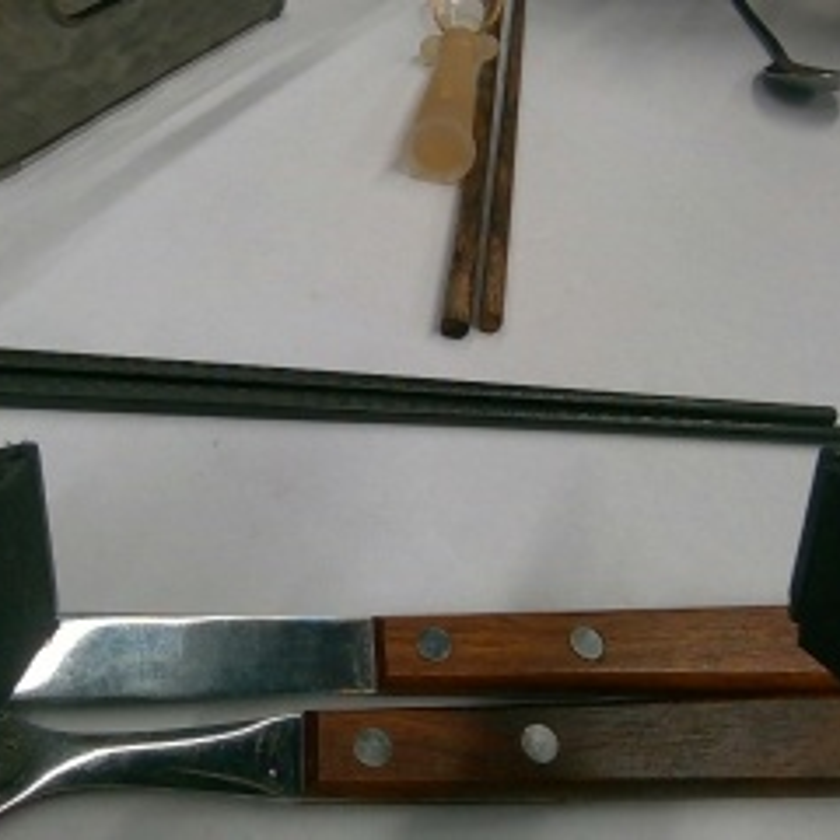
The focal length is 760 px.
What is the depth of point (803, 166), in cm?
26.2
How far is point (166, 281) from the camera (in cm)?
18.9
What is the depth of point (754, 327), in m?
0.204
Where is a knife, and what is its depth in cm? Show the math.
Location: (624, 652)
Edges: (425, 619), (426, 692)
Apparent size = sqrt((426 - 425)^2 + (692 - 619)^2) = 73 px
Actual size: about 1.2 cm
Depth = focal length * actual size / apparent size = 760 * 1.2 / 73 = 12.5 cm
